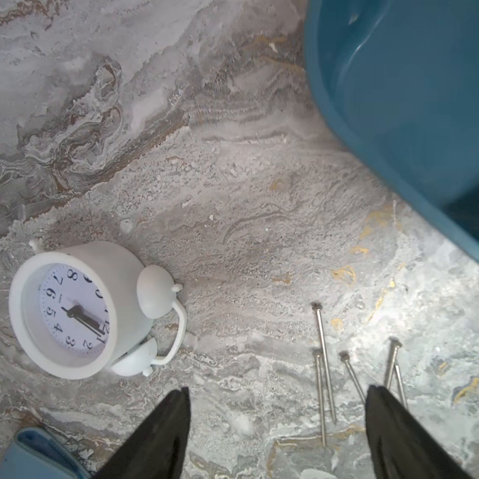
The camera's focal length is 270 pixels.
The white alarm clock @ (88, 301) is on the left or the right of the end effector?
Left.

Guess how far the white alarm clock @ (88, 301) is from the lens. Round it.
About 19 cm.

